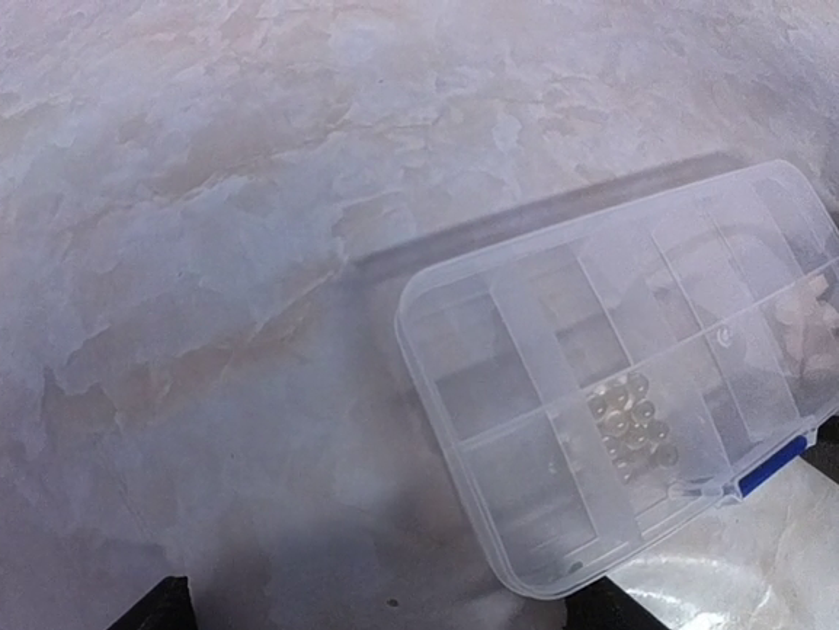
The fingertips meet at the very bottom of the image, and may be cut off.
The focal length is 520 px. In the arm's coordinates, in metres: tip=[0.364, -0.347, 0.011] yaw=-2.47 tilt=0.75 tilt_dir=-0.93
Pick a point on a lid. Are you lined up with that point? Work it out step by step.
Lid: at (611, 363)
Spot straight below the gripper: (380, 601)
Error right in the image ≈ 0.055 m
Error up in the image ≈ 0.050 m
Image right, in the arm's axes = (cos(yaw), sin(yaw)) = (cos(-2.47), sin(-2.47)) = (-0.783, -0.622)
Image up, in the arm's axes = (-sin(yaw), cos(yaw)) = (0.622, -0.783)
Move = error right * image right + error up * image up = 0.055 * (-0.783, -0.622) + 0.050 * (0.622, -0.783) = (-0.012, -0.073) m
Goal = tip + move = (0.364, -0.347) + (-0.012, -0.073) = (0.352, -0.420) m
Length of the move = sqrt((-0.012)^2 + (-0.073)^2) = 0.074 m
Lined up (within 0.02 m)? 0.074 >= 0.02, so no
